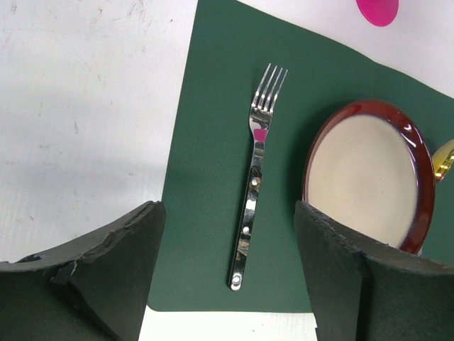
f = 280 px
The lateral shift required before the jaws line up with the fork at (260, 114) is 3.1cm right.
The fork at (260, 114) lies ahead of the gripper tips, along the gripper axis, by 13.8cm.
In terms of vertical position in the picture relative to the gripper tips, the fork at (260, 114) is further up.
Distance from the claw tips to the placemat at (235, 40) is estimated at 18.8cm.
